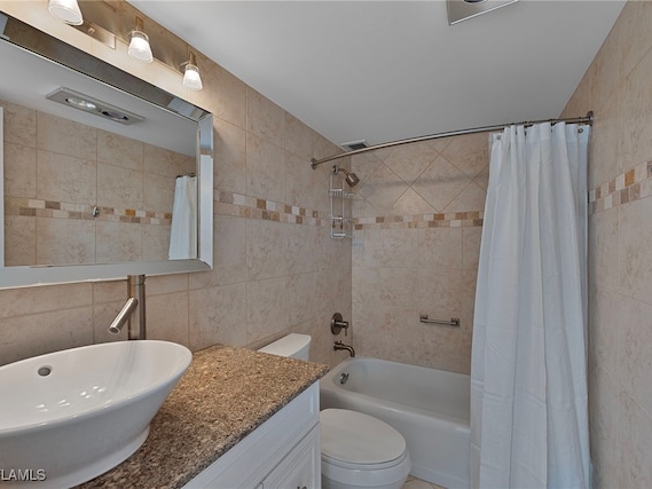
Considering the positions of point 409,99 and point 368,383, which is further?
point 368,383

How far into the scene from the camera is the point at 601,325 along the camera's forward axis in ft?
4.01

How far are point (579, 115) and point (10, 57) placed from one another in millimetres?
2296

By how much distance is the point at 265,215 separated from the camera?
1.68m

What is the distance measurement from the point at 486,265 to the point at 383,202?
124 cm

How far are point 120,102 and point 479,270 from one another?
1.72m

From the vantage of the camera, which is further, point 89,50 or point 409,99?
point 409,99

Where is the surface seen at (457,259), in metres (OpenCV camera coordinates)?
(1.04, 0.12, 2.31)

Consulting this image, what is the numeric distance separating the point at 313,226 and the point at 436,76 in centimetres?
117

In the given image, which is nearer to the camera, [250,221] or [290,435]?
[290,435]

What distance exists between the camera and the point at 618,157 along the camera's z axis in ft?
3.56

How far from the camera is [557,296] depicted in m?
1.34

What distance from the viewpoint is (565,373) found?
1307mm

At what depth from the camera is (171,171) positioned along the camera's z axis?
119 centimetres

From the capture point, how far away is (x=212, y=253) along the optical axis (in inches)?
52.6

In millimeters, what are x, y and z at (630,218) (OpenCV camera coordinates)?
(1045, -91, 988)

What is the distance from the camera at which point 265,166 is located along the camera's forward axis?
168cm

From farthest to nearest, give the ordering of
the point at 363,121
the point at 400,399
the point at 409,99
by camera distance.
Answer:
1. the point at 400,399
2. the point at 363,121
3. the point at 409,99

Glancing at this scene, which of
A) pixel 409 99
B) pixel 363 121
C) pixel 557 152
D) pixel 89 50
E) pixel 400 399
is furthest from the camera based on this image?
pixel 400 399

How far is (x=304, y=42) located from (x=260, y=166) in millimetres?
640

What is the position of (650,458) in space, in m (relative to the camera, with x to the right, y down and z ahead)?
(0.97, 0.64, 0.86)

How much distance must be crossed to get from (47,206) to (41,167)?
0.11 metres

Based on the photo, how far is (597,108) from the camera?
1272 millimetres
